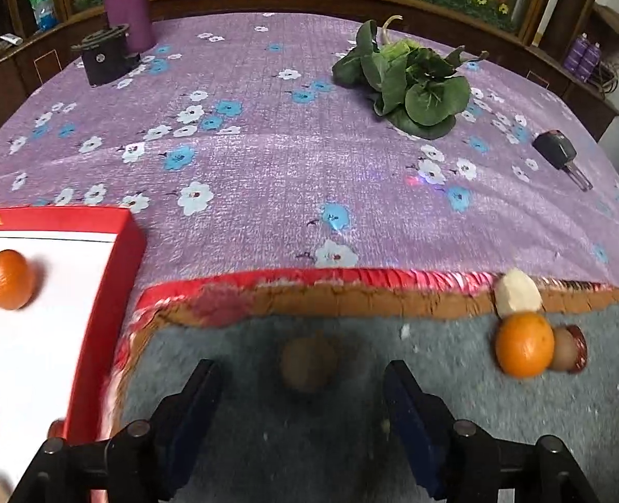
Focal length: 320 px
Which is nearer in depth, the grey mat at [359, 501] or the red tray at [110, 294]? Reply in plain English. The grey mat is closest.
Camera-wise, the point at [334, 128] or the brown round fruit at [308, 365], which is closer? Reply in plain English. The brown round fruit at [308, 365] is closest.
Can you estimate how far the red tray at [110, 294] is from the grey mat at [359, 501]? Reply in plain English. They're about 139 mm apart.
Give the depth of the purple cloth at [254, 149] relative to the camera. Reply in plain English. Close to 211 mm.
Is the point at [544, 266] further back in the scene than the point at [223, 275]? yes
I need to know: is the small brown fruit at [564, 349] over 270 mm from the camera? no
